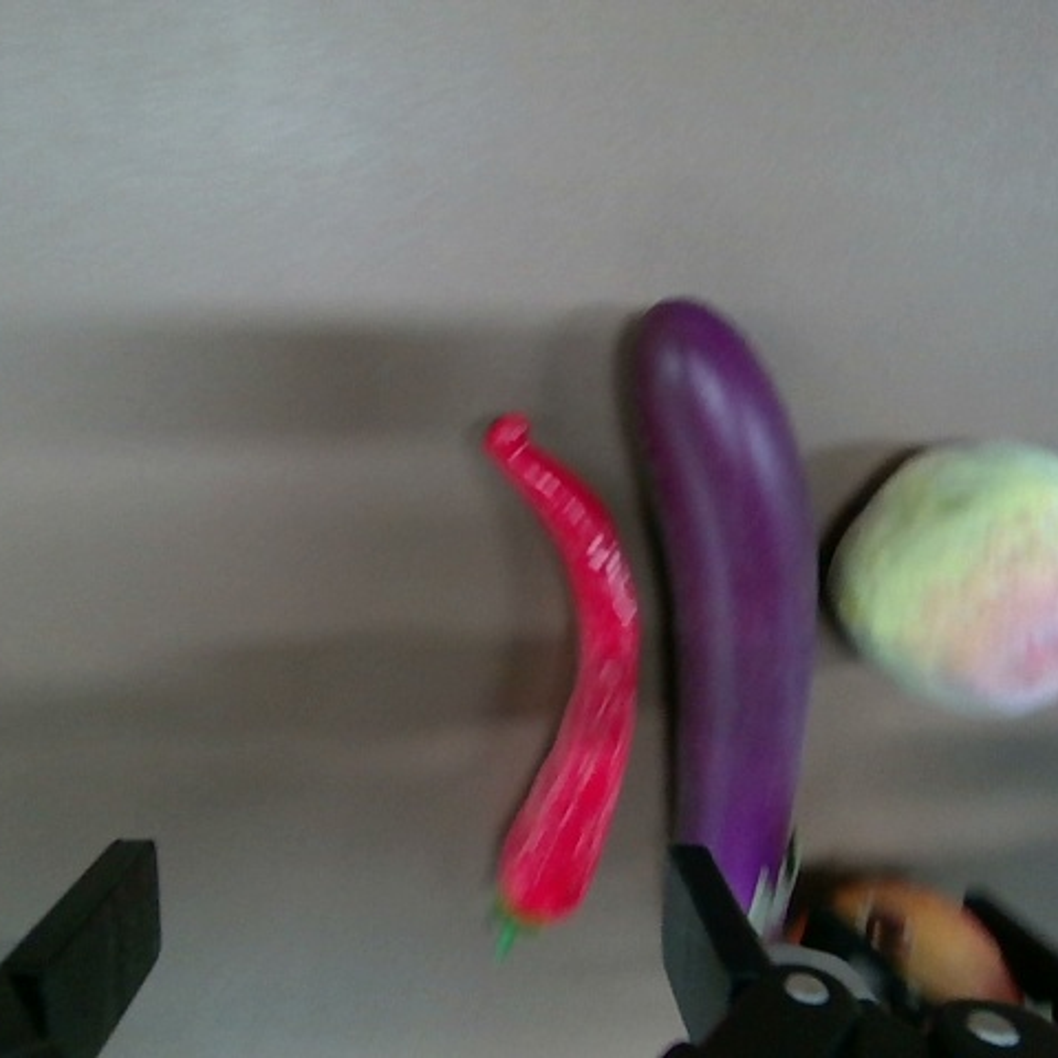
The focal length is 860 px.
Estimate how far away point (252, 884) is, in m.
0.27
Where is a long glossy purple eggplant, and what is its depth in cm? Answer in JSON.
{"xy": [728, 483], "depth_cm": 22.4}
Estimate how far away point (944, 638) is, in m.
0.23
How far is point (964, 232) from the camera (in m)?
0.25
